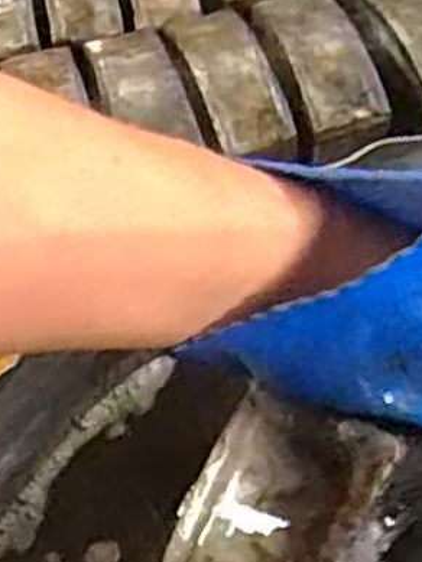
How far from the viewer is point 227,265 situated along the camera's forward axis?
275 mm

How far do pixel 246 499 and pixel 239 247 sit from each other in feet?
0.323

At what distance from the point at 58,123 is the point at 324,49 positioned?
1.921 feet

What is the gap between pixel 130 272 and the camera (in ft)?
0.856

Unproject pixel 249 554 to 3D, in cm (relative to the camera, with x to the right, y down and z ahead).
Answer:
(1.2, 8.9, 32.6)

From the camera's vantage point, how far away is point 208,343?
298 mm

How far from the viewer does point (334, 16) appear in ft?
2.729

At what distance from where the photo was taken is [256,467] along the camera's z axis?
33.6 cm

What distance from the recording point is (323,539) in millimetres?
311

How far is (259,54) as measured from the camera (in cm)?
80.7

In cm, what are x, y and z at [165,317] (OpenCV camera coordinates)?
(-1.3, 1.0, 28.3)

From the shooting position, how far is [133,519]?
0.439 meters

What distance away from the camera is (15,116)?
9.46 inches

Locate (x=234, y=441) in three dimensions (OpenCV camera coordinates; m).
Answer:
(0.008, 0.055, 0.343)

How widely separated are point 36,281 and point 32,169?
0.029 m
